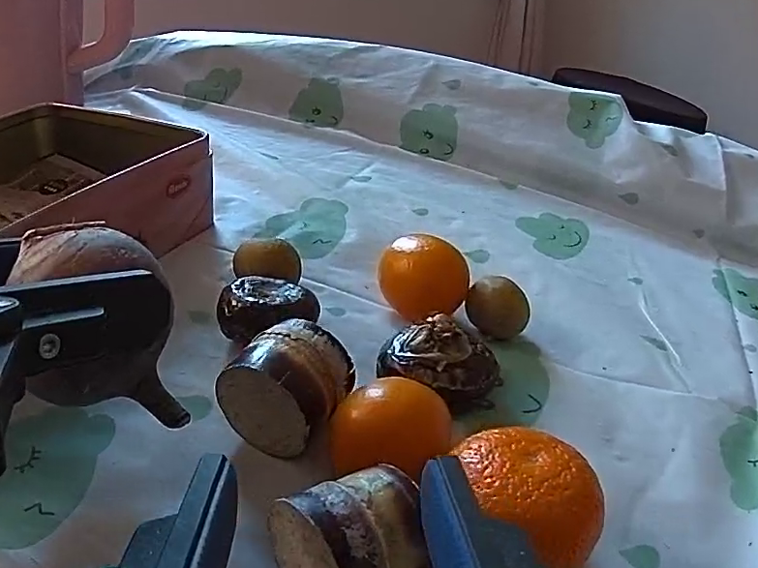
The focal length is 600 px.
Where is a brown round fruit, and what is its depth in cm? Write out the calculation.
Pixel: (498, 308)
Endpoints: (474, 283), (521, 330)
Span in pixels = sqrt((521 - 474)**2 + (330 - 283)**2) = 66 px
True span ~ 2.7 cm
Distance from the camera = focal length * true span / span in pixels = 600 * 2.7 / 66 = 24.5 cm
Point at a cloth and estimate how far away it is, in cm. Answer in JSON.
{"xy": [723, 308], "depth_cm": 27.0}
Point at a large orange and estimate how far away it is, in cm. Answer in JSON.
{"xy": [535, 482], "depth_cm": 13.1}
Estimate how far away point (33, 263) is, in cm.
13.7
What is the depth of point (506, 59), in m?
2.150
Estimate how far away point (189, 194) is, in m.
0.277
